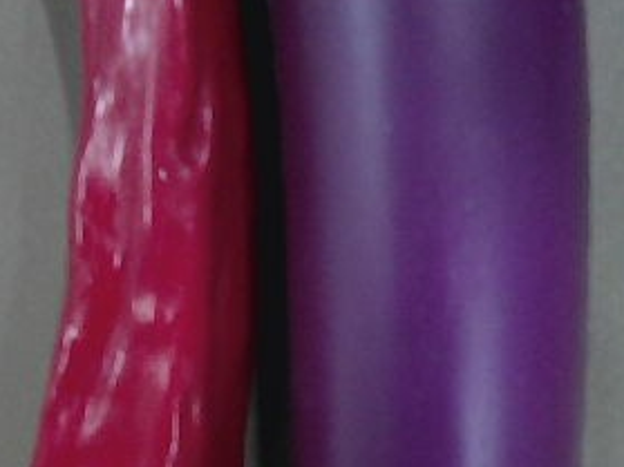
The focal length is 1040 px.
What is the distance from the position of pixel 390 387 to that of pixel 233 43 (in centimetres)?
5.4

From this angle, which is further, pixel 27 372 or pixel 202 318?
pixel 27 372

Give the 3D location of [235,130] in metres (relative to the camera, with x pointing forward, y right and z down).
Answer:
(0.144, -0.010, -0.014)

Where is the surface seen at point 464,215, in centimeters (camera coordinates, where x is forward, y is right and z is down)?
(12.6, 1.8, -0.2)

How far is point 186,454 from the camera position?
0.135m

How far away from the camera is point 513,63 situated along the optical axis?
0.423 feet

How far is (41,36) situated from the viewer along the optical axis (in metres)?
0.167

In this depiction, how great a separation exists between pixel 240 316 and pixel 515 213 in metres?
0.040

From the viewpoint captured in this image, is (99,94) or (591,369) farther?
(591,369)

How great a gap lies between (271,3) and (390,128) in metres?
0.027

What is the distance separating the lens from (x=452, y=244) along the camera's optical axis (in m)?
0.126

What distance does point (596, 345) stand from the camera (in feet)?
0.530

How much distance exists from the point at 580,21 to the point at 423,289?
0.042 meters

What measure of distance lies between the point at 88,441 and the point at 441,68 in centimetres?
6.5

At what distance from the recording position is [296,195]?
0.138 m

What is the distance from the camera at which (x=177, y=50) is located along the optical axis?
140 millimetres

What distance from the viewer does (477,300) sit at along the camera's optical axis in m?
0.126

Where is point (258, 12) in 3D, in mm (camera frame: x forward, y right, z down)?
(161, -8, -33)

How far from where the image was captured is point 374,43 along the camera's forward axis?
0.425 feet

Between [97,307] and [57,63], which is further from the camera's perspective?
[57,63]
